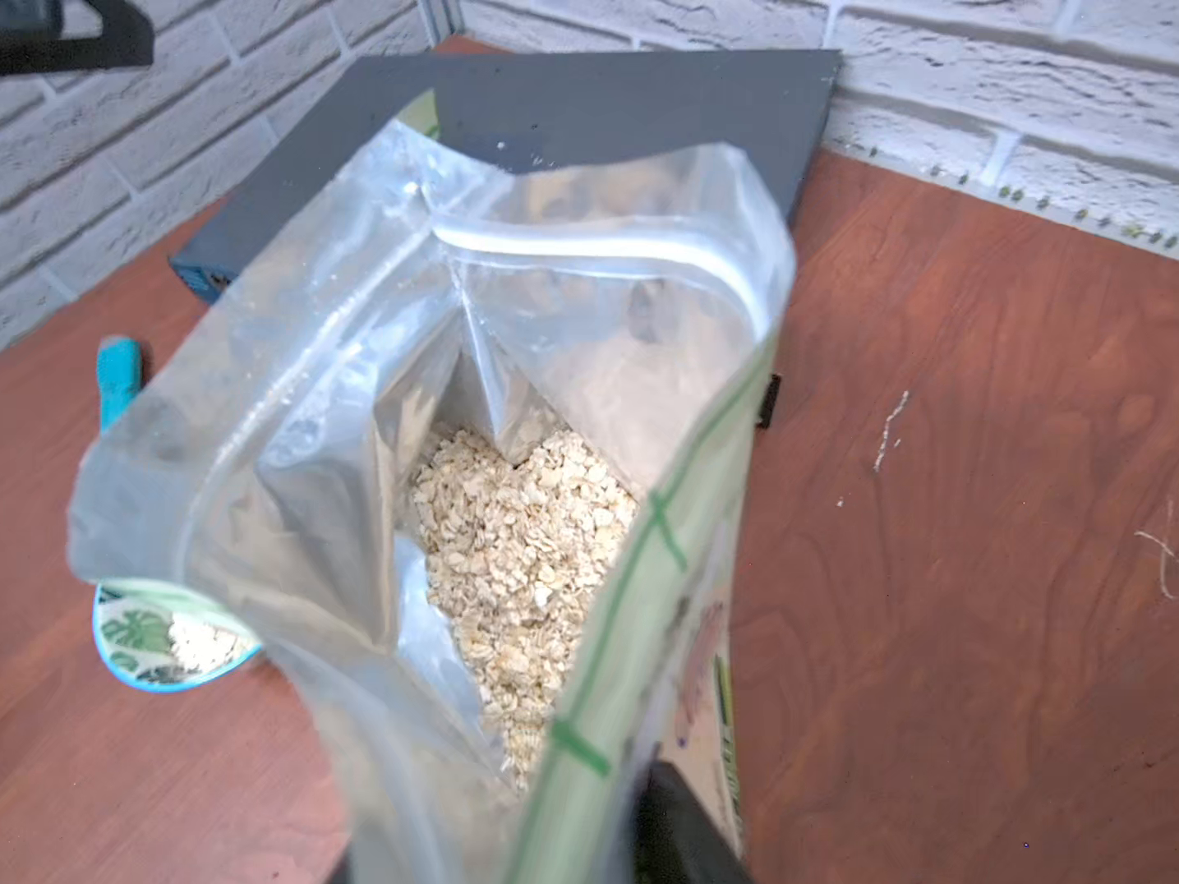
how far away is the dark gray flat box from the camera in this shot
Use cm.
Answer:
about 45.1 centimeters
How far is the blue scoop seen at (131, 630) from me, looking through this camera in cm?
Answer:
about 27.1 centimeters
